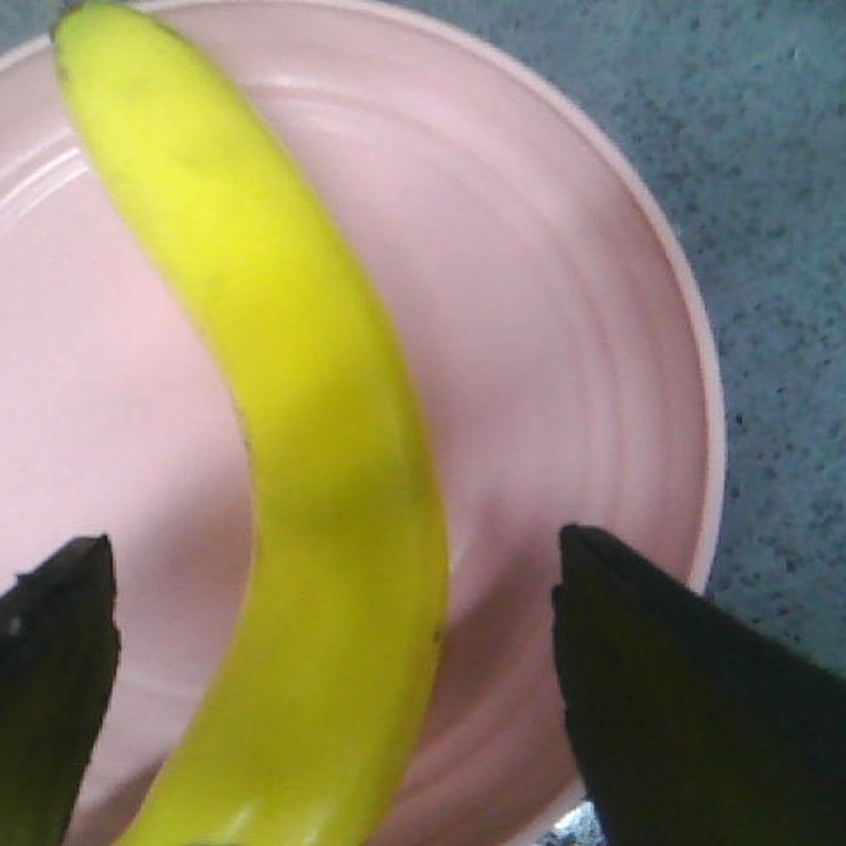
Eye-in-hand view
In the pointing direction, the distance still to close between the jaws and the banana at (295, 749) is 1.1 cm.
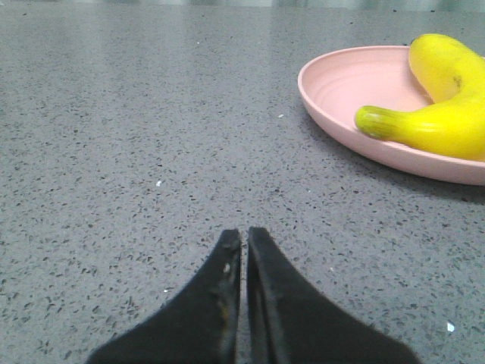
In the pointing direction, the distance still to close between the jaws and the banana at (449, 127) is 9.5 cm.
